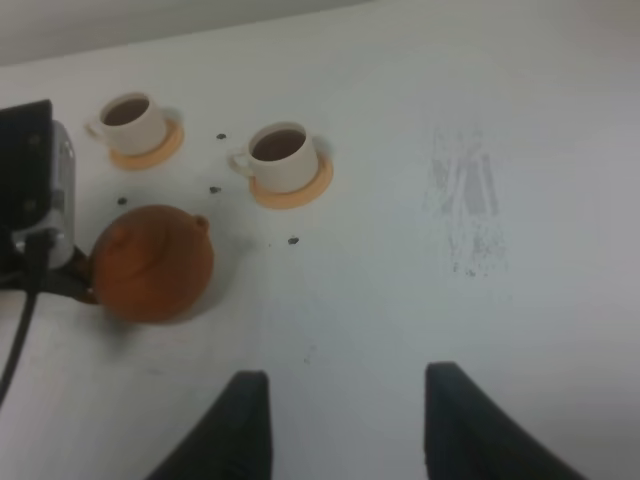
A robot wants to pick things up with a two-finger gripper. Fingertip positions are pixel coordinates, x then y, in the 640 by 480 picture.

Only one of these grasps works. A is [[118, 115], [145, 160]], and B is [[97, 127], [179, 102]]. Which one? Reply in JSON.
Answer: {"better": "A", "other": "slips"}

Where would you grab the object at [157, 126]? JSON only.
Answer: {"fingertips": [[97, 153], [170, 119]]}

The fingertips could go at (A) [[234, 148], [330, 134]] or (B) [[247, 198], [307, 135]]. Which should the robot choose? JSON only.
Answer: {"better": "B", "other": "slips"}

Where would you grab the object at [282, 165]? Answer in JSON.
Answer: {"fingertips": [[228, 180], [329, 157]]}

